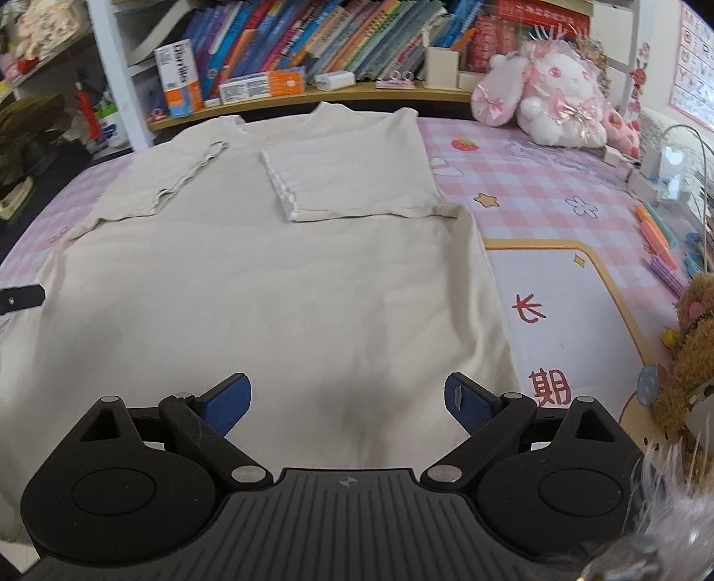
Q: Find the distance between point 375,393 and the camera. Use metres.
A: 0.183m
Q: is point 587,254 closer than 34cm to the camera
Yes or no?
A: Yes
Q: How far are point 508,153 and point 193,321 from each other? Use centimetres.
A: 42.1cm
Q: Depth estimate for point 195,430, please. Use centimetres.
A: 7.0cm
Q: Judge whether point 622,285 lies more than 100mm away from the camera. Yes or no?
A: Yes
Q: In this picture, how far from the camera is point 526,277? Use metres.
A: 0.235m
